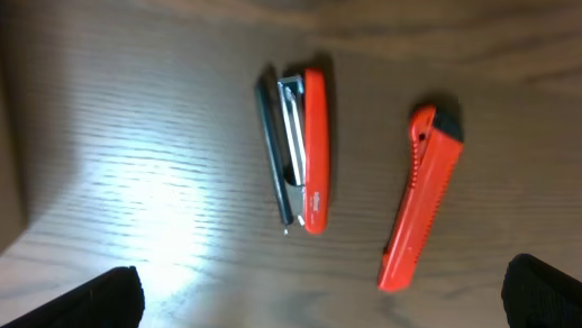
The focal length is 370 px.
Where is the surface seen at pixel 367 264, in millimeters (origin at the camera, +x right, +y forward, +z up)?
(59, 276, -77)

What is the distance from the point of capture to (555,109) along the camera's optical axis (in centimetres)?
23.7

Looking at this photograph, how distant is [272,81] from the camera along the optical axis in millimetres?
220

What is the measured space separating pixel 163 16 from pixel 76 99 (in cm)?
7.1

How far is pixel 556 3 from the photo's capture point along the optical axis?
21.1 centimetres

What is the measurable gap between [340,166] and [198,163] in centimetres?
9.3

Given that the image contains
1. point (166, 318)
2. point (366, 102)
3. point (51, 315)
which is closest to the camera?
point (51, 315)

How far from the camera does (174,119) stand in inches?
8.88

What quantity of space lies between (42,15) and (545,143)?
1.059ft

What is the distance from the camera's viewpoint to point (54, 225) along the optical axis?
0.248 m

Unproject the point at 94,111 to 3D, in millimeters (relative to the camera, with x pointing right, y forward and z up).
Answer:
(-116, 221, 31)

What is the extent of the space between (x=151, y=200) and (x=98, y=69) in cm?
8.7

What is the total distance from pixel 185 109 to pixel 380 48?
0.403 ft

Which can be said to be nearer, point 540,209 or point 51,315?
point 51,315

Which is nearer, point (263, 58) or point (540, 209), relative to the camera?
point (263, 58)

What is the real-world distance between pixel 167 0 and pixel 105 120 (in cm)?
8.0

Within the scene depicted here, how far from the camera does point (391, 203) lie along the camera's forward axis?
25.7 cm

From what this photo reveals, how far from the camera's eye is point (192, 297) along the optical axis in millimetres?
277

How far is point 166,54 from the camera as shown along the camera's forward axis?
0.693 feet

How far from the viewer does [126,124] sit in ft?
0.739

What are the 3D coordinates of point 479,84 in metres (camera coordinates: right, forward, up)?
(0.122, 0.228, 0.051)

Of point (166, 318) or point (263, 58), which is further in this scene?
point (166, 318)

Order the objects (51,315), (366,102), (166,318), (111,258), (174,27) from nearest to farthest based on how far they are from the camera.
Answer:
(51,315)
(174,27)
(366,102)
(111,258)
(166,318)
